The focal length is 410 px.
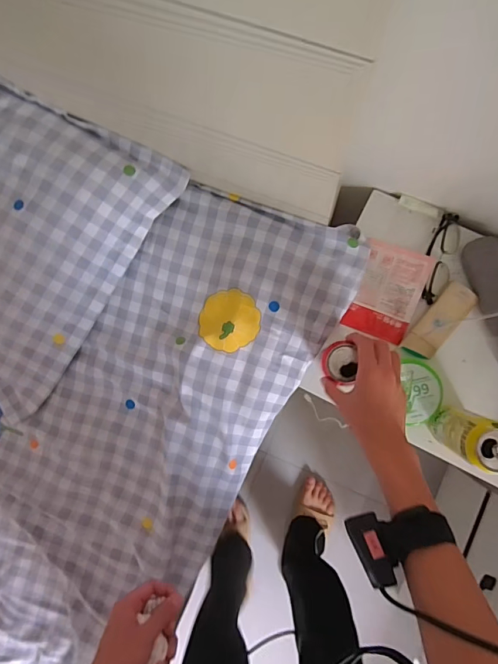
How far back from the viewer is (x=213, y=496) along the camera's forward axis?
2.257 ft

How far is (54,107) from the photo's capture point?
59.8cm

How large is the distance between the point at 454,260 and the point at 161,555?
675mm

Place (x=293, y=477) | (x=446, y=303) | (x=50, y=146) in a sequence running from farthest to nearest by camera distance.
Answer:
(x=293, y=477), (x=446, y=303), (x=50, y=146)

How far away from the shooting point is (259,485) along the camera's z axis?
1176 millimetres

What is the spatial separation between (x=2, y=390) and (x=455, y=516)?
93.3 cm

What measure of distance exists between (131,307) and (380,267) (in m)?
0.418

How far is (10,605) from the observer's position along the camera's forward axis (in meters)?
0.718

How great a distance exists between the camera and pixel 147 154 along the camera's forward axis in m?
0.620

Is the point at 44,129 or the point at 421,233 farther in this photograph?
the point at 421,233

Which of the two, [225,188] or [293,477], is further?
[293,477]

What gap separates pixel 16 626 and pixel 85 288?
0.594 meters

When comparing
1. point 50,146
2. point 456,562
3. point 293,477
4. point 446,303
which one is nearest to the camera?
point 456,562

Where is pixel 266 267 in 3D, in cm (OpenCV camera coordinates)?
(2.7, -10.0, 64.2)

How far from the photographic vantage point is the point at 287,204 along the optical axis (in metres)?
0.653

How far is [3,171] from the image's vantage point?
23.59 inches

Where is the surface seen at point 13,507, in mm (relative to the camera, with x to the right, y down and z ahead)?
(-401, 300, 706)

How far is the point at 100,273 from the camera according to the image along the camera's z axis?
0.652 meters

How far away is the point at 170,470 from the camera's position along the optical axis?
66.2 centimetres

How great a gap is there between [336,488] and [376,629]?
0.364 meters

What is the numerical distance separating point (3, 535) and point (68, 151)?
0.650 meters

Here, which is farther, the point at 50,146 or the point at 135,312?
the point at 135,312

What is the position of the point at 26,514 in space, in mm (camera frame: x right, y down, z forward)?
(-380, 313, 708)
